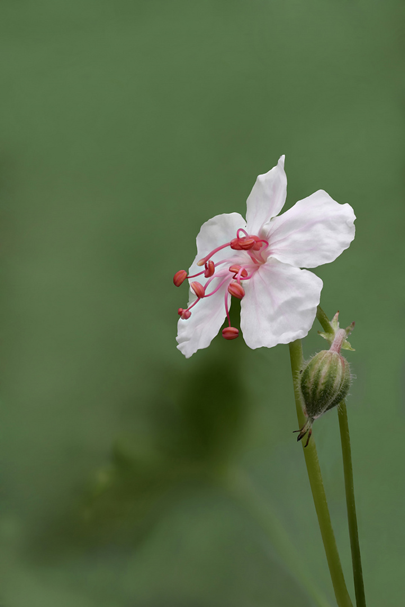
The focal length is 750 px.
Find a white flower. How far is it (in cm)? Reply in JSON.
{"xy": [262, 267], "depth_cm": 9.6}
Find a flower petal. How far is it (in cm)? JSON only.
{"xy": [279, 304], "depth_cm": 9.1}
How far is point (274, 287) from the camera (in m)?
0.093
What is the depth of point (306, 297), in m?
0.089
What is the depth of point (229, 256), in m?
0.101
